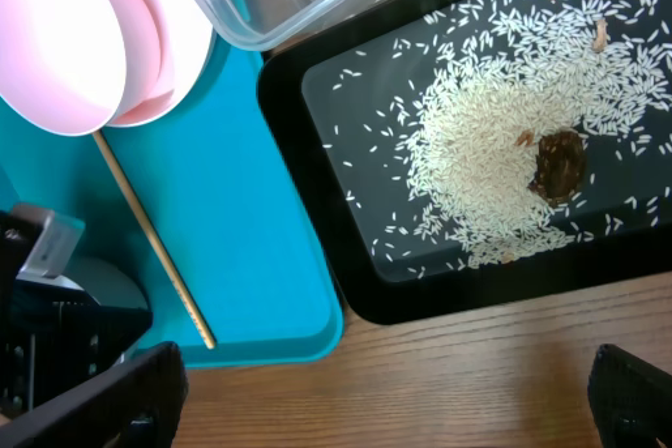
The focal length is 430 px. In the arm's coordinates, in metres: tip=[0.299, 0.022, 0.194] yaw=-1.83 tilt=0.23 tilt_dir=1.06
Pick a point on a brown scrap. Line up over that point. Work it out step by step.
Brown scrap: at (560, 165)
Going straight down, the gripper lands at: (454, 156)
Offset right in the image ≈ 0.062 m
Offset up in the image ≈ 0.003 m
Image right, in the arm's axes = (cos(yaw), sin(yaw)) = (cos(-1.83), sin(-1.83)) = (-0.256, -0.967)
Image up, in the arm's axes = (-sin(yaw), cos(yaw)) = (0.967, -0.256)
Move = offset right · image right + offset up · image up = 0.062 · (-0.256, -0.967) + 0.003 · (0.967, -0.256) = (-0.013, -0.061) m
Goal = tip + move = (0.299, 0.022) + (-0.013, -0.061) = (0.286, -0.039) m
Length of the move = √((-0.013)² + (-0.061)²) = 0.062 m
Lined up to begin with (within 0.02 m)? 0.062 ≥ 0.02, so no
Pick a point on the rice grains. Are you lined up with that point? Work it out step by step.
Rice grains: at (474, 174)
Going straight down, the gripper lands at: (454, 156)
Offset right in the image ≈ 0.014 m
Offset up in the image ≈ -0.011 m
Image right, in the arm's axes = (cos(yaw), sin(yaw)) = (cos(-1.83), sin(-1.83)) = (-0.256, -0.967)
Image up, in the arm's axes = (-sin(yaw), cos(yaw)) = (0.967, -0.256)
Move = offset right · image right + offset up · image up = 0.014 · (-0.256, -0.967) + (-0.011) · (0.967, -0.256) = (-0.014, -0.011) m
Goal = tip + move = (0.299, 0.022) + (-0.014, -0.011) = (0.285, 0.011) m
Length of the move = √((-0.014)² + (-0.011)²) = 0.018 m
Lined up (within 0.02 m)? 0.018 < 0.02, so yes
